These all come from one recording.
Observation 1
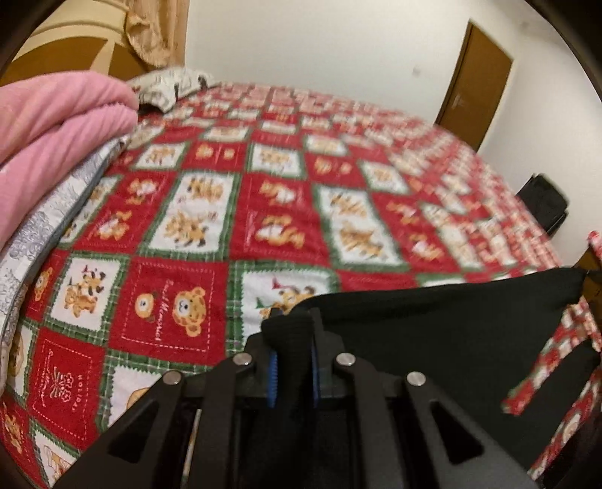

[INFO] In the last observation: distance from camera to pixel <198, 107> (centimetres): 51.5
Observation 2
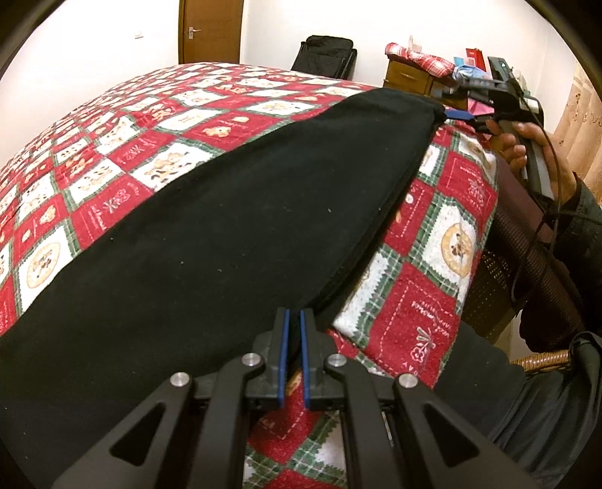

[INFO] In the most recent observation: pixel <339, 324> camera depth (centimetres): 13.2
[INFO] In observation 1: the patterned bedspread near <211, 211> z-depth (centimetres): 24.2
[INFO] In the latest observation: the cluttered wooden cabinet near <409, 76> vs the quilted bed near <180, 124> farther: cluttered wooden cabinet
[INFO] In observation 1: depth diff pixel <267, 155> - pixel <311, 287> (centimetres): 15.1
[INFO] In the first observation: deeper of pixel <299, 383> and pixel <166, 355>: pixel <166, 355>
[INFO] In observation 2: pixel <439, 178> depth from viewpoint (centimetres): 20.3
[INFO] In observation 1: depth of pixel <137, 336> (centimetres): 13.7
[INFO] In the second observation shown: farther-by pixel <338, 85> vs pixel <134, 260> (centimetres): 30.5
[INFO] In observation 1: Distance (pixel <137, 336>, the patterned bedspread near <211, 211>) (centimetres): 15.5
